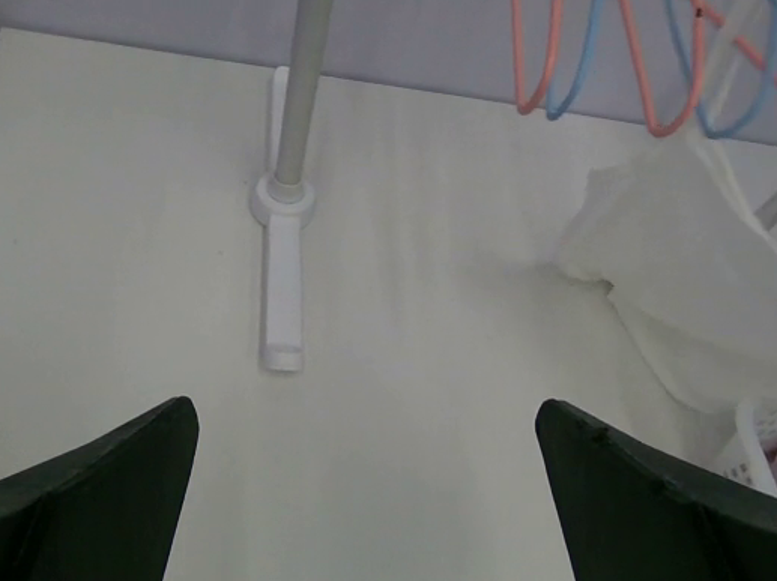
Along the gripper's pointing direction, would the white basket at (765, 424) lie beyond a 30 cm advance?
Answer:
no
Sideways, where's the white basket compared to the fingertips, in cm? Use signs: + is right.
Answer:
+31.2
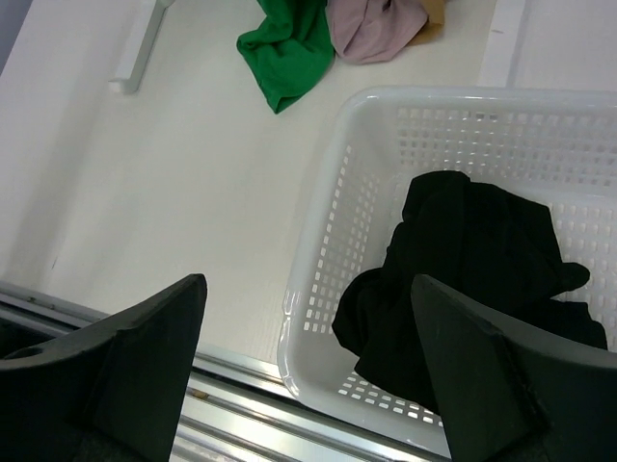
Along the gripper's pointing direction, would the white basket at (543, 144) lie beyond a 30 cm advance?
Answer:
no
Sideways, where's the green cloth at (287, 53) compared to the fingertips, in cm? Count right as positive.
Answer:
-2.7
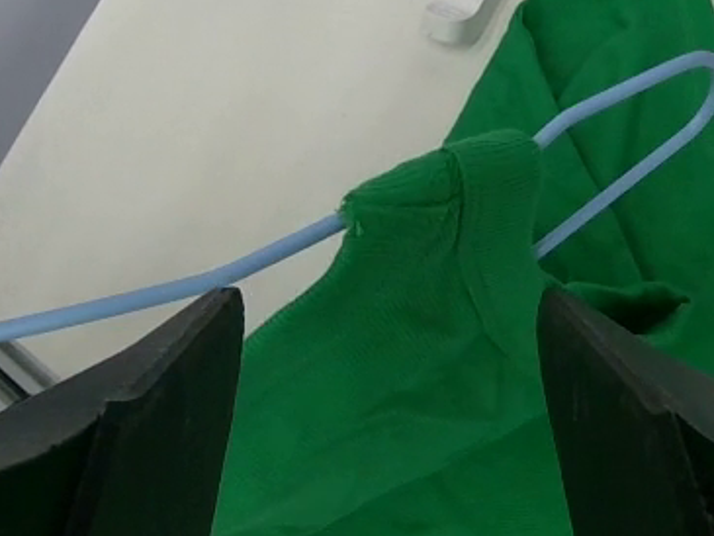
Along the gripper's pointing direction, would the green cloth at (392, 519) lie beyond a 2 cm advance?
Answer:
yes
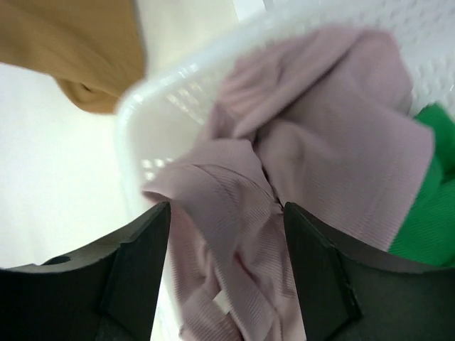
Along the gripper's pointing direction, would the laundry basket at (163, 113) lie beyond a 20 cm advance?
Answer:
no
